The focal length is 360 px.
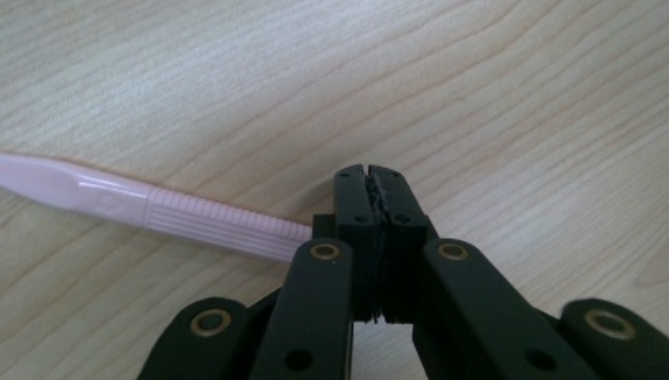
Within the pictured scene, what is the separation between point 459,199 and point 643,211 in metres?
0.078

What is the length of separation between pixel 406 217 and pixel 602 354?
0.132 ft

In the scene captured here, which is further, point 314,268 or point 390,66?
point 390,66

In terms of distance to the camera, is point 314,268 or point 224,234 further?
point 224,234

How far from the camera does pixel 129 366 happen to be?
0.104 meters

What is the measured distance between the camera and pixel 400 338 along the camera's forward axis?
0.122 meters

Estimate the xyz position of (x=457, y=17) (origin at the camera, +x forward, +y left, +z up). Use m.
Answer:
(0.112, -0.039, 0.054)

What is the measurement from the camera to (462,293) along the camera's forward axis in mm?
62

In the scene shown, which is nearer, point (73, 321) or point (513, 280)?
point (73, 321)

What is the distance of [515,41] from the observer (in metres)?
0.117

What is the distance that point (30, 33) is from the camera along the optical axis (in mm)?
89

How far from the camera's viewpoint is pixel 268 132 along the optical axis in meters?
0.104

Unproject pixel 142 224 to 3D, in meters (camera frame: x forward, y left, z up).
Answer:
(0.100, 0.055, -0.010)

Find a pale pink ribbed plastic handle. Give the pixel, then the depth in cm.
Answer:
(170,211), 10.1 cm

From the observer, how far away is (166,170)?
100 mm

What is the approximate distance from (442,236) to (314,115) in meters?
0.059

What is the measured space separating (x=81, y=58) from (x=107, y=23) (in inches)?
0.45

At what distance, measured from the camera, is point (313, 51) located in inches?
4.10
